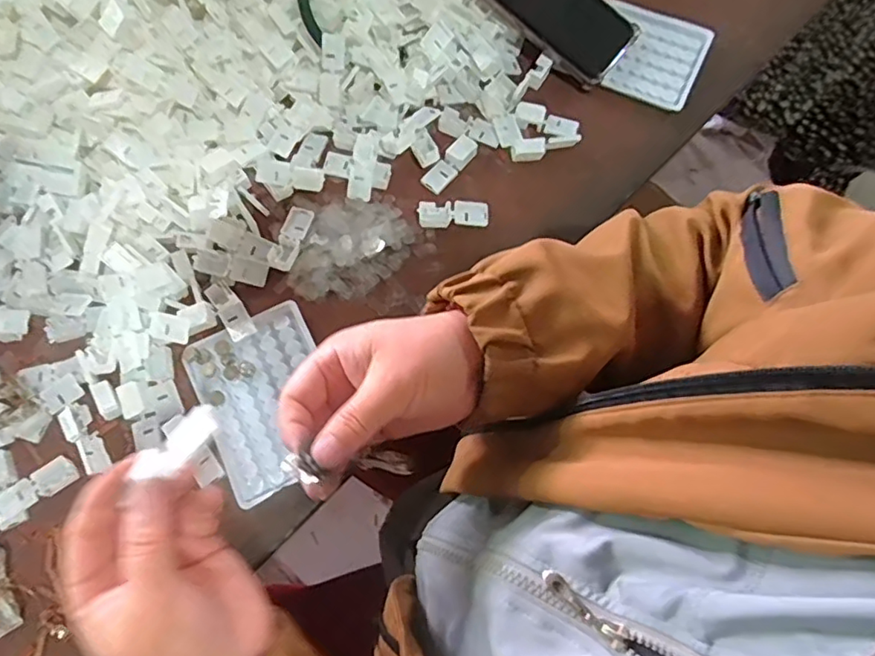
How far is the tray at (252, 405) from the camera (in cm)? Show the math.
Edge pixels: (221, 331), (283, 489)
Physical size ≈ 12.3 cm
Size in pixels = √((283 - 221)² + (489 - 331)²) = 170 px
Focal length ≈ 580 px
Depth = focal length · physical size / size in pixels = 580 · 12.3 / 170 = 42.0 cm
